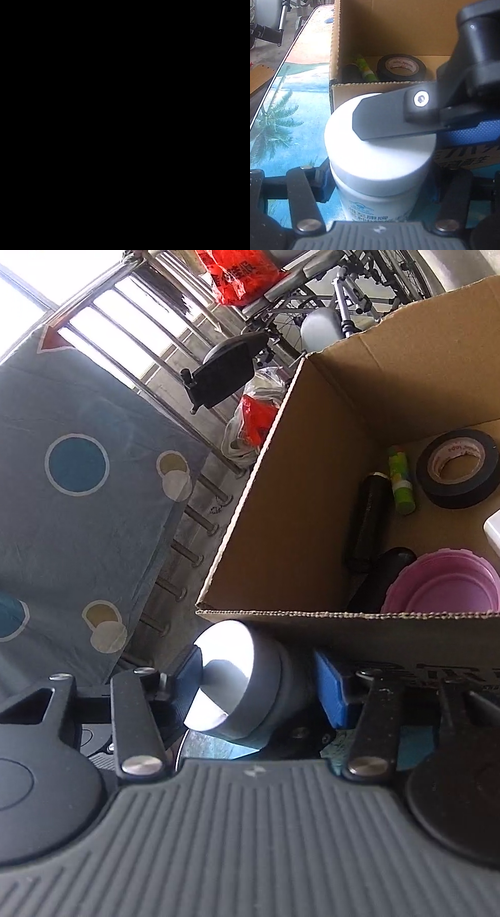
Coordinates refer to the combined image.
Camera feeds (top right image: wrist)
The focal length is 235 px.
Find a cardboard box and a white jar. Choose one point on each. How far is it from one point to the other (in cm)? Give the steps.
Cardboard box: at (395, 20), depth ≈ 32.8 cm
White jar: at (380, 164), depth ≈ 9.4 cm
Difference across the image ≈ 14.7 cm
Depth difference = 32.8 - 9.4 = 23.4 cm
Distance = √(difference across the image² + depth difference²) = √(14.7² + 23.4²) = 27.6 cm
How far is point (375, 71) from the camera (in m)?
0.331
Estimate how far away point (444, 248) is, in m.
0.051
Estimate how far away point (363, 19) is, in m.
0.321
